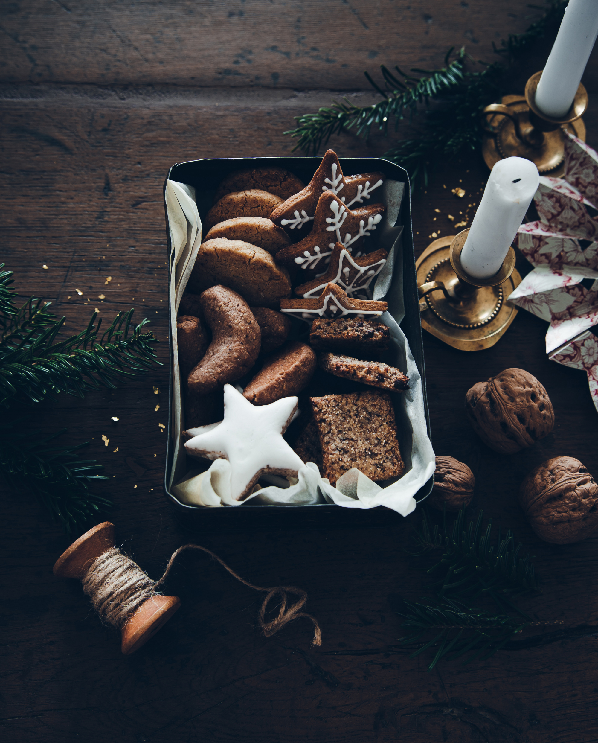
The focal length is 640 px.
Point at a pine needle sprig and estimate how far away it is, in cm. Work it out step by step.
Pixel: (381, 109)
Opposite edges: (293, 148), (463, 68)
Size in pixels = √((463 - 293)² + (148 - 68)²) = 188 px
True size ≈ 10.2 cm
Distance = focal length × true size / size in pixels = 640 × 10.2 / 188 = 34.7 cm
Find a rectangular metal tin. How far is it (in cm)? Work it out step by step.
Pixel: (410, 326)
Opposite edges: (291, 525), (309, 160)
Size in pixels = √((309 - 291)² + (525 - 160)²) = 365 px
True size ≈ 17.2 cm
Distance = focal length × true size / size in pixels = 640 × 17.2 / 365 = 30.2 cm
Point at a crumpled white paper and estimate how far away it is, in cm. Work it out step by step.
Pixel: (308, 475)
Opposite edges: (189, 186), (365, 507)
Size in pixels = √((365 - 189)² + (507 - 186)²) = 366 px
True size ≈ 16.4 cm
Distance = focal length × true size / size in pixels = 640 × 16.4 / 366 = 28.7 cm
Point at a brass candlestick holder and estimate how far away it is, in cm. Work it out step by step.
Pixel: (464, 296)
Opposite edges: (427, 247), (497, 339)
Size in pixels = √((497 - 427)² + (339 - 247)²) = 116 px
True size ≈ 6.1 cm
Distance = focal length × true size / size in pixels = 640 × 6.1 / 116 = 33.7 cm
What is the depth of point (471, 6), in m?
0.381
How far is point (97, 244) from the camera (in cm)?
35.0
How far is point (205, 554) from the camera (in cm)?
31.4
